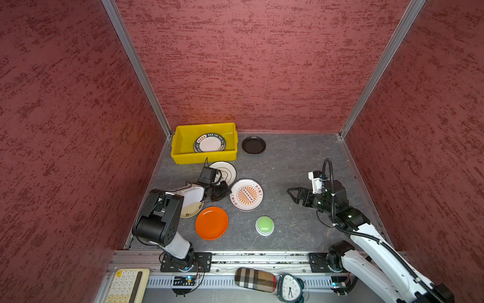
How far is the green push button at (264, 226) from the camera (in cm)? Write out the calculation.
Actual size ~ 8.8 cm
Edge pixels: (264, 216), (264, 235)
Apparent size = 235 - 216 = 19 px
Focal length ~ 180 px
Distance = focal length * actual size / apparent size = 180 * 8.8 / 19 = 83.4 cm
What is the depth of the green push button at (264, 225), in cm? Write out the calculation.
Actual size ~ 9.1 cm
Edge pixels: (254, 225), (274, 225)
Apparent size = 274 - 254 = 20 px
Distance = focal length * actual size / apparent size = 180 * 9.1 / 20 = 81.9 cm
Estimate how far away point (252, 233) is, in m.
0.833
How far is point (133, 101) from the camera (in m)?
0.898
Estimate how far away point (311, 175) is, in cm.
74.8
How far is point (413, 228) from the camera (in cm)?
74.3
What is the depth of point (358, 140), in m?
1.135
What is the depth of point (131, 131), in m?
0.887
